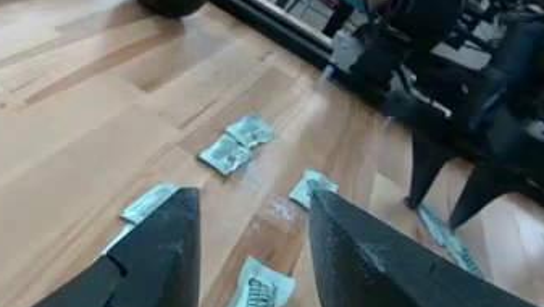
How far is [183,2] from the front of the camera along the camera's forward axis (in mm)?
607

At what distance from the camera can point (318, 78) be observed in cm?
71.8

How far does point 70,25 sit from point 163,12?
152mm

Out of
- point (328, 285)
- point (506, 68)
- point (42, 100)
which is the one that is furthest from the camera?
point (506, 68)

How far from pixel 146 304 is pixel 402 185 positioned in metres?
0.537

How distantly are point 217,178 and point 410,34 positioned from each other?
417 millimetres

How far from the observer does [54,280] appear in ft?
0.864

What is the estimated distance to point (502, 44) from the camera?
504 millimetres

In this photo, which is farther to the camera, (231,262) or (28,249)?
(231,262)

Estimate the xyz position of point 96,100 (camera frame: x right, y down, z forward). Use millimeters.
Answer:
(-141, -42, 406)

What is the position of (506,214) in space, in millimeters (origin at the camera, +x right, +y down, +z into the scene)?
(275, 71, 658)

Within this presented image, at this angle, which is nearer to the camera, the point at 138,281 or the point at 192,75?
the point at 138,281

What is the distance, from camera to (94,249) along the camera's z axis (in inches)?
11.52

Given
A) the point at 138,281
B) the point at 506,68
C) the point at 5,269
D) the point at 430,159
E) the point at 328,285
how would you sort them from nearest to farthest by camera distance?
the point at 138,281
the point at 328,285
the point at 5,269
the point at 506,68
the point at 430,159

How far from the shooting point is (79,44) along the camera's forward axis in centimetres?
46.2

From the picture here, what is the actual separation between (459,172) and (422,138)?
207 mm

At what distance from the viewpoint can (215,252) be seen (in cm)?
34.3

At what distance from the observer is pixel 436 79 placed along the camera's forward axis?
71.9cm

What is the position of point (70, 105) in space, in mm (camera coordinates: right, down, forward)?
(-153, -36, 382)

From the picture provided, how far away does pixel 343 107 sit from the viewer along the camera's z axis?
2.207 ft

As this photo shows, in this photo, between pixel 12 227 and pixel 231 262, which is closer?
pixel 12 227

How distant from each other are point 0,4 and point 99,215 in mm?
258

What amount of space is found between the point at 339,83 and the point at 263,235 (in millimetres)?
401
